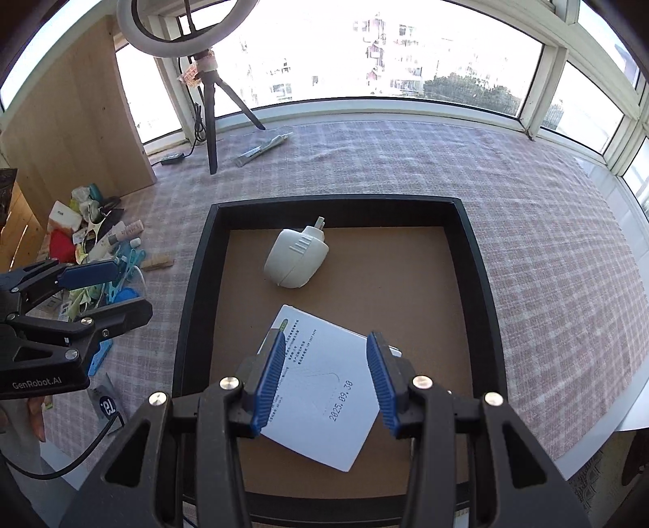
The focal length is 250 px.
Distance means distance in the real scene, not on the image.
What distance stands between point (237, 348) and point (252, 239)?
5.66 inches

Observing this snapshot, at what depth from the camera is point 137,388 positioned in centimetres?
23.0

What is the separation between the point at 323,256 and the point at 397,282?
0.092 metres

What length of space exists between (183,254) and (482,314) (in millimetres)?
386

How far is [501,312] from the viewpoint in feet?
0.839

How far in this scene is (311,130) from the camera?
0.441 m

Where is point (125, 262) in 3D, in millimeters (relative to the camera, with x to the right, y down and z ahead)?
(-325, -13, 310)

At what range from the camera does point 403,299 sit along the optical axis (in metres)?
0.272

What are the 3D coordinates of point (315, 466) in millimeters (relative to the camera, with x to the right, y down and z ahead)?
(-10, 194, 193)

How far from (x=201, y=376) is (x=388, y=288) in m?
0.230

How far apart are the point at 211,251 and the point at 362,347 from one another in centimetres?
20.1

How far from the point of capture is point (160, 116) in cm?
41.1

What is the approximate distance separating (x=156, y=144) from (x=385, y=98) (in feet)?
1.856

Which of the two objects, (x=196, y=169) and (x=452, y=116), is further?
(x=452, y=116)

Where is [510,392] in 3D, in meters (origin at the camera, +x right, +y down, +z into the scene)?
(0.218, 0.143, 0.209)

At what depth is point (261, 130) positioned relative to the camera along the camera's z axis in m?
0.455

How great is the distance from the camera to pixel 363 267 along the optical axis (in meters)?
0.293

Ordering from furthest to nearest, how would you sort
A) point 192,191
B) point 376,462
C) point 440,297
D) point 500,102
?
point 500,102 → point 192,191 → point 440,297 → point 376,462

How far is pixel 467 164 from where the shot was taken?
1.261ft

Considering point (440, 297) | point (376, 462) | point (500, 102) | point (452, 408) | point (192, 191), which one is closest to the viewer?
point (452, 408)

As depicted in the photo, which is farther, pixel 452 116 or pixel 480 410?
pixel 452 116

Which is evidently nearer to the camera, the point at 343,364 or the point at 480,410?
the point at 480,410

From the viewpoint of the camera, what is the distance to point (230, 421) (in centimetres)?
6.3
